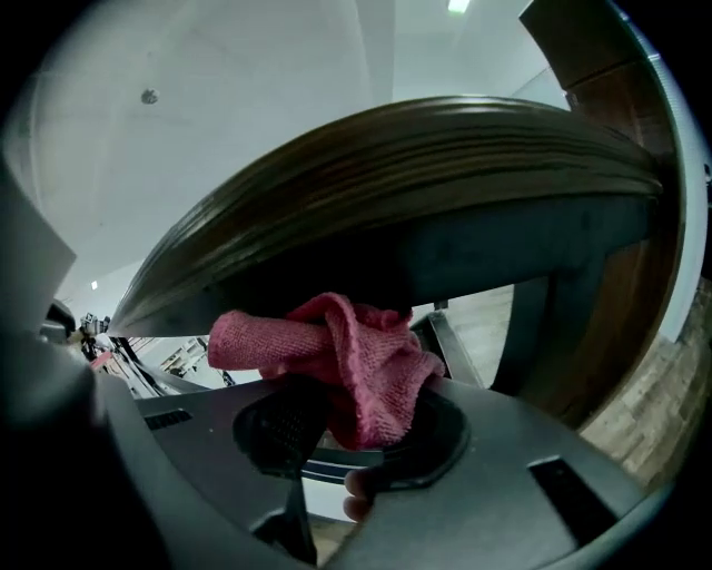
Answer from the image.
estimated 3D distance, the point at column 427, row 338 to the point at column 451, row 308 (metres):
0.40
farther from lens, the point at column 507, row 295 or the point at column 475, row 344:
point at column 507, row 295
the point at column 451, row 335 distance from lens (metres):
1.26
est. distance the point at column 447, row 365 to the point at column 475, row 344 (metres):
0.32
